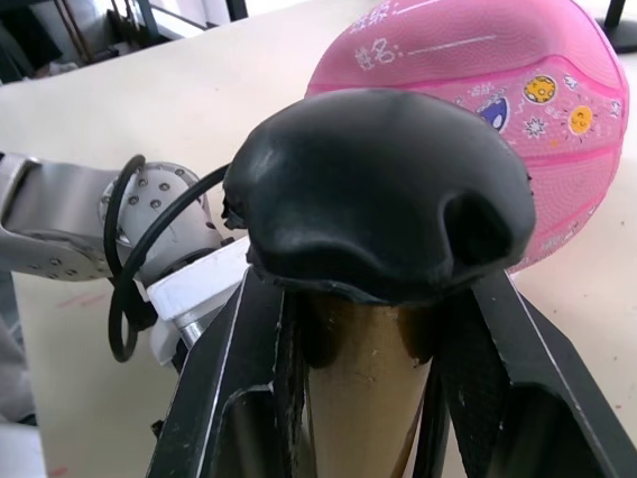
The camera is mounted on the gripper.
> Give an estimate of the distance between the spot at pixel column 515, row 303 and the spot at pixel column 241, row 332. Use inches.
~1.7 inches
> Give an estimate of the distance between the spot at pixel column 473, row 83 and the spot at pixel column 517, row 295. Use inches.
~6.1 inches
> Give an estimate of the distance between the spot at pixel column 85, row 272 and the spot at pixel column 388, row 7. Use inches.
~8.6 inches
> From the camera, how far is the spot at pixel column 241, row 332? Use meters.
Roughly 0.065 meters from the viewpoint.
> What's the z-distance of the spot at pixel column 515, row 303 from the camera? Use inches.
I'd say 2.7 inches.
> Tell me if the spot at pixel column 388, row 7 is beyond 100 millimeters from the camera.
yes
